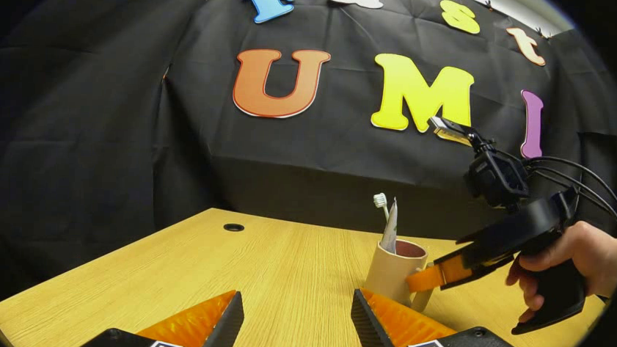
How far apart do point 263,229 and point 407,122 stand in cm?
54.3

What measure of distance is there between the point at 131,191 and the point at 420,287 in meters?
0.75

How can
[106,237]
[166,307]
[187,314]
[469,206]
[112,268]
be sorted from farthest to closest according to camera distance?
1. [469,206]
2. [106,237]
3. [112,268]
4. [166,307]
5. [187,314]

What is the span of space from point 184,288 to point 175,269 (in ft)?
0.20

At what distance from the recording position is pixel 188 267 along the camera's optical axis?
0.32 meters

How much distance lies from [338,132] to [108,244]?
0.78 meters

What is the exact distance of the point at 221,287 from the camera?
0.941 ft

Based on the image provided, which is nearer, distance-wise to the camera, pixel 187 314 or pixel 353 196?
pixel 187 314

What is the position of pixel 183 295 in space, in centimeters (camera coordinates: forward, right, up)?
(24.4, -17.0, -18.1)

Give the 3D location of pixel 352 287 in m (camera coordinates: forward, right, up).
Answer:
(0.335, 0.074, -0.208)

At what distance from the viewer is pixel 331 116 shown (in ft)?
2.21

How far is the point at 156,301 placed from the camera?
21.2 cm

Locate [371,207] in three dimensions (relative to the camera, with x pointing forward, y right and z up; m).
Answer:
(0.665, 0.185, -0.109)

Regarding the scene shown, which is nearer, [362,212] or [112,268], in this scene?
[112,268]

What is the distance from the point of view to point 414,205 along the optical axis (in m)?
0.65

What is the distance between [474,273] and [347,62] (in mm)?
722

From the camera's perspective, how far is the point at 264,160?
674 millimetres

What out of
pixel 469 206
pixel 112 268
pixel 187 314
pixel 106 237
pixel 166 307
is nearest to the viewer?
pixel 187 314

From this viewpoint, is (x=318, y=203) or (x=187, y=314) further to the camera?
(x=318, y=203)

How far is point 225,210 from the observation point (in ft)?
2.28

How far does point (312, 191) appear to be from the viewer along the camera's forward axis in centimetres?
67.1

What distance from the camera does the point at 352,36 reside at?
682 millimetres

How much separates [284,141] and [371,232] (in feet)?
1.32
